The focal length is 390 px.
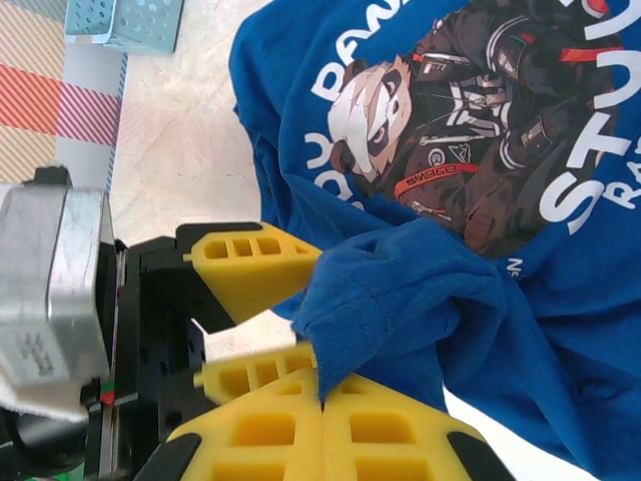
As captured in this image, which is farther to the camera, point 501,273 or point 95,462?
point 501,273

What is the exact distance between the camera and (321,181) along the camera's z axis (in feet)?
1.00

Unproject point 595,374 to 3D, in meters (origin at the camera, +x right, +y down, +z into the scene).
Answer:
(0.140, 0.066, 0.195)

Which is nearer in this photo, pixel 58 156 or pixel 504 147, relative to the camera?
pixel 504 147

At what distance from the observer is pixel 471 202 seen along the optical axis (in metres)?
0.23

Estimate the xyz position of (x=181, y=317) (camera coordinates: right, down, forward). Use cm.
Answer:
(-6.4, 3.6, 18.8)

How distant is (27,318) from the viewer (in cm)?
9.3

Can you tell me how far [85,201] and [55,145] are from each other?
0.68 m

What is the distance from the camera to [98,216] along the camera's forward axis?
0.344ft

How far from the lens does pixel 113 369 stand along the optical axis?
137mm

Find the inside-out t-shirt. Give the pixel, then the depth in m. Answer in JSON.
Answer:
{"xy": [561, 331], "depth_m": 0.203}

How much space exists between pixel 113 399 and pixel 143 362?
0.57 inches

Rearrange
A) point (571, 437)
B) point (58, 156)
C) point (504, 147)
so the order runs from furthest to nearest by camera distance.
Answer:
point (58, 156) → point (504, 147) → point (571, 437)

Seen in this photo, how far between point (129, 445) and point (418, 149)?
215 millimetres

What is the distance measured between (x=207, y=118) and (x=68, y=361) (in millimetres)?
400

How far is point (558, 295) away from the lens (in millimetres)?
205

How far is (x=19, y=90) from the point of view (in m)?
0.60

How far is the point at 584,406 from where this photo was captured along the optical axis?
196 mm
